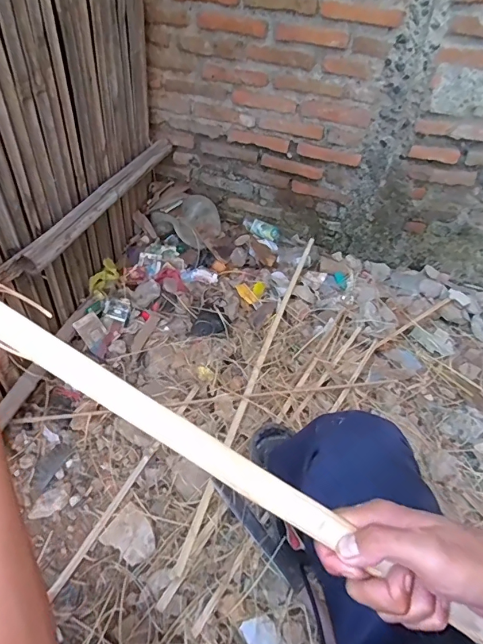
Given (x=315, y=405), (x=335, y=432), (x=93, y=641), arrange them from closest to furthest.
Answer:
(x=335, y=432), (x=93, y=641), (x=315, y=405)

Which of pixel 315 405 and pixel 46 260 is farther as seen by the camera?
pixel 315 405

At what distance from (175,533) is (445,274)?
129.8 centimetres

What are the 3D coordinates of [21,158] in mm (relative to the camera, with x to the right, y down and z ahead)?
(-497, -371, 895)

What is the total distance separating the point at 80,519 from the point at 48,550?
0.08 meters

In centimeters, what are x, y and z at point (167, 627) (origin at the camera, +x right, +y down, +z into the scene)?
(-14.2, 57.0, 86.4)

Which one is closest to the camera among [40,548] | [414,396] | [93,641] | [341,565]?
[341,565]

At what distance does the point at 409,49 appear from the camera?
1.12 m

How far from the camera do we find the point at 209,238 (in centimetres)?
155.4

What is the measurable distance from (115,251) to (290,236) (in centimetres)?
67.4

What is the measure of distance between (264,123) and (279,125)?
0.06 meters

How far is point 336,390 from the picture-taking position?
1.22 meters

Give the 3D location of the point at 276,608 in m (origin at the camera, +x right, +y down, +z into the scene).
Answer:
(0.066, 0.559, 0.913)

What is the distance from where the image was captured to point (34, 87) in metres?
0.86

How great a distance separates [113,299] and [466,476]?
1077 millimetres

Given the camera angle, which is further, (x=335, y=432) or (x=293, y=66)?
(x=293, y=66)

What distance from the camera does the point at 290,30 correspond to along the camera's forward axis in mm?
1183

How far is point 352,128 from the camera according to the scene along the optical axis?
1.32 meters

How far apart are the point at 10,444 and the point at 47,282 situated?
421 millimetres

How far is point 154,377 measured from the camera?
1.23 meters

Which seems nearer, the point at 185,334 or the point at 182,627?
the point at 182,627

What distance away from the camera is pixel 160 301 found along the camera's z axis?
4.387 feet

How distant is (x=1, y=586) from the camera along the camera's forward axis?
27.3 cm
